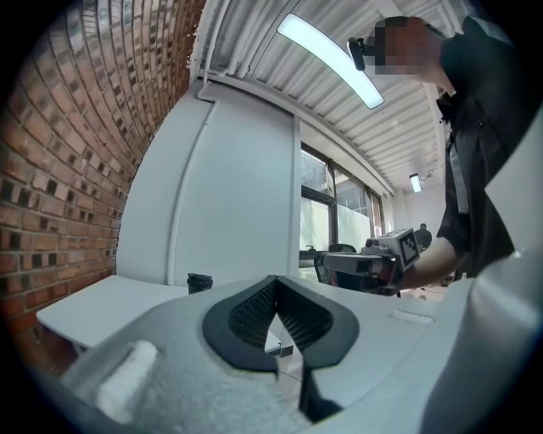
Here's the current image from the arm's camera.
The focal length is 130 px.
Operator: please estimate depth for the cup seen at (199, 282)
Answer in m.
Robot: It's roughly 0.348 m from the lens.
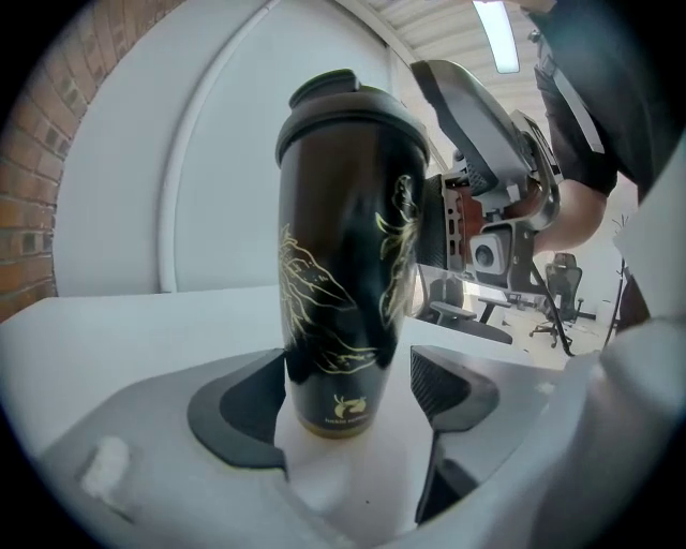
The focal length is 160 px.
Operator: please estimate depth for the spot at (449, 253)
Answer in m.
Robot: It's roughly 0.133 m from the lens.
